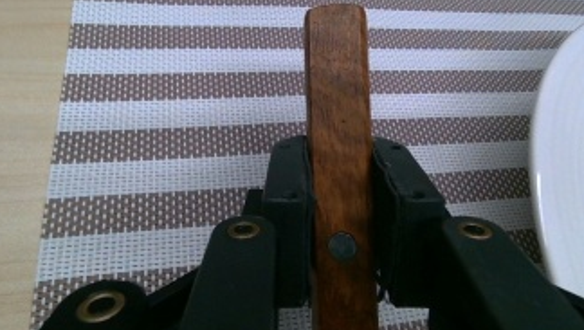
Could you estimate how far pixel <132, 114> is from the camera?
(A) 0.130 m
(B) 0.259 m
(A)
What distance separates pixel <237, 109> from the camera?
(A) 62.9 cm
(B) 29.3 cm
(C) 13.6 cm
(C)
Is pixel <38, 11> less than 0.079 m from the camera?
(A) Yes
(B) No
(B)
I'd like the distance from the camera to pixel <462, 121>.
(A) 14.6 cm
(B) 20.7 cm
(A)
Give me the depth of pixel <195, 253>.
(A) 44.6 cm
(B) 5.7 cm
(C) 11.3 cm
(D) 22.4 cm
(C)
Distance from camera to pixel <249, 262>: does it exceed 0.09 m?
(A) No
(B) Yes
(A)
